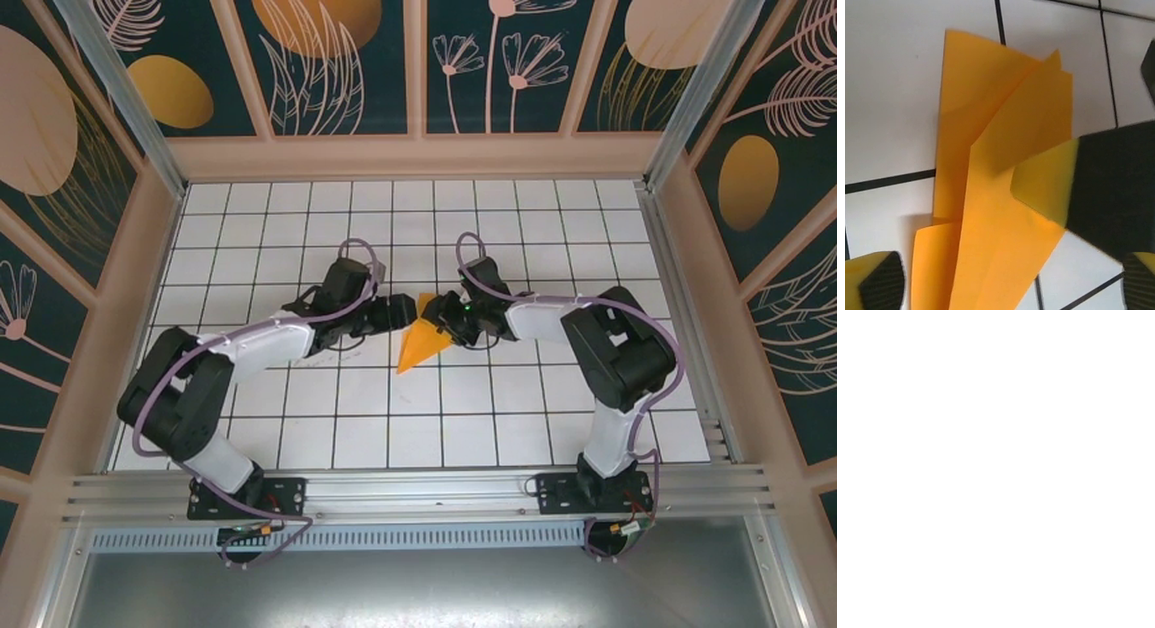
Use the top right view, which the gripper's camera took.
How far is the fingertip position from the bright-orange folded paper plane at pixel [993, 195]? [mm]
90 millimeters.
